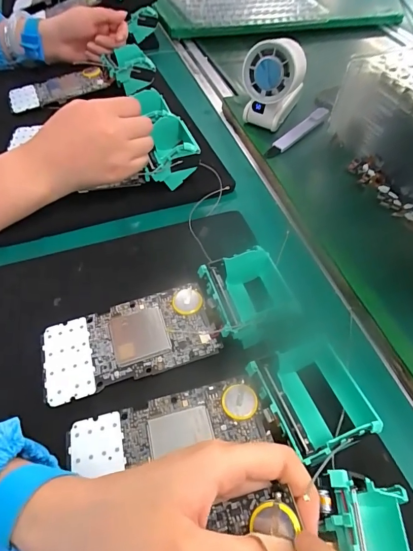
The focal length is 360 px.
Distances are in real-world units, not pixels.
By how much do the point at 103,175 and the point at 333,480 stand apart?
0.302 m

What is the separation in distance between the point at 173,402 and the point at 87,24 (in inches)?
22.36

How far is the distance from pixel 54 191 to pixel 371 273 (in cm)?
34.2

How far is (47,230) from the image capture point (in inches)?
14.44

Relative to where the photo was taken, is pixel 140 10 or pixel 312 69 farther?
pixel 312 69

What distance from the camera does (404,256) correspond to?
1.237 feet

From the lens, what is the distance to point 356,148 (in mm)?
445

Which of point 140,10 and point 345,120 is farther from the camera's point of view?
point 140,10

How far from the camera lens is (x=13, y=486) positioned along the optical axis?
179 mm

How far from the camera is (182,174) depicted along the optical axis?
38.4 cm

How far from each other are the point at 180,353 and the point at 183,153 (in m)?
0.209

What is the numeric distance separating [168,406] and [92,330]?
87 millimetres

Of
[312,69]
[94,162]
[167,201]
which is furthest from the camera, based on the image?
[312,69]

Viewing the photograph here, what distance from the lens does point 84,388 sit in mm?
255

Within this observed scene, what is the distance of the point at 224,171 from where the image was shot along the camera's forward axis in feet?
1.401

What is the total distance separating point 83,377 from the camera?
0.849 feet

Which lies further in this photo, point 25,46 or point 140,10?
point 140,10

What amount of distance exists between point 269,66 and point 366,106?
124mm

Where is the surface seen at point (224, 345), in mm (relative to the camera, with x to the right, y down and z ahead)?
(13, 52, 268)

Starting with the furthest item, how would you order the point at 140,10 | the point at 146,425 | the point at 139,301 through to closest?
1. the point at 140,10
2. the point at 139,301
3. the point at 146,425

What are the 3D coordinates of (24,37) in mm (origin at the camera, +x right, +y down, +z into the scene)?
(-265, -347, 522)

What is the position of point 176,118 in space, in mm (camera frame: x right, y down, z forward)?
(-34, -175, 400)

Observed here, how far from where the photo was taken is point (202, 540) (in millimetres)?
148
